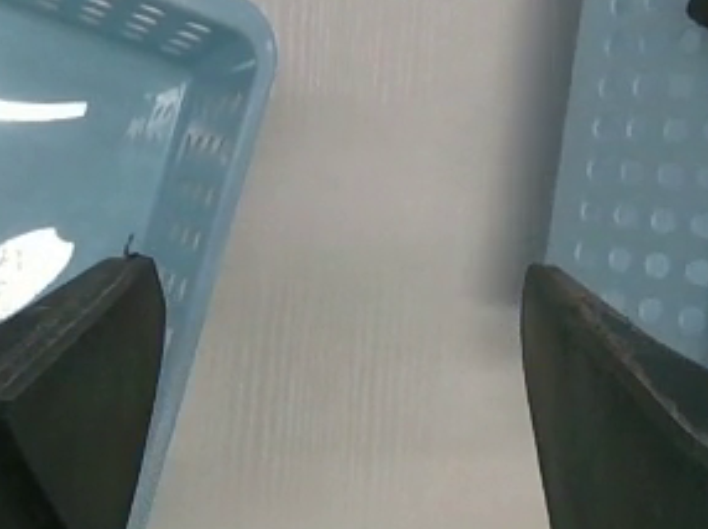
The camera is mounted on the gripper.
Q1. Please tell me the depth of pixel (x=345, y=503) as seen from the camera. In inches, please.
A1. It's roughly 15.8 inches from the lens.

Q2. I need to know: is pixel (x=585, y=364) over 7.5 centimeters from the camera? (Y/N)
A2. Y

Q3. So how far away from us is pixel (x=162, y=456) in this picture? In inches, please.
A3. Roughly 11.9 inches.

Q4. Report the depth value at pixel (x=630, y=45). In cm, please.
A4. About 33.1 centimeters from the camera.

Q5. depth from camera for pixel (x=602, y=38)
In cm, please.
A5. Its depth is about 34.1 centimeters.

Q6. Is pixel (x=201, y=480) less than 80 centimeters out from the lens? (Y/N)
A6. Y

